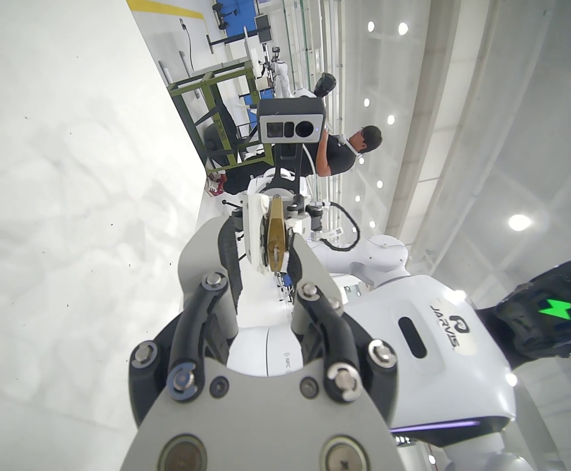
The surface at (234, 91) nearer to the lens than the surface at (474, 27)? Return a boolean. -> False
What's the camera depth reading for the padlock at (274, 223) in metres? -> 0.14
For this image, determine the depth of the small silver key at (276, 252). [metres] -> 0.15
i need the depth for the surface at (289, 138)
[metres] -> 0.22
In terms of distance to the camera, which is greater: the surface at (473, 262) or the surface at (208, 90)? -> surface at (473, 262)
dist the surface at (473, 262) to the padlock at (274, 223) in metres? -> 4.44
I want to know how far the surface at (409, 151) is from the camera. [metres] -> 4.13
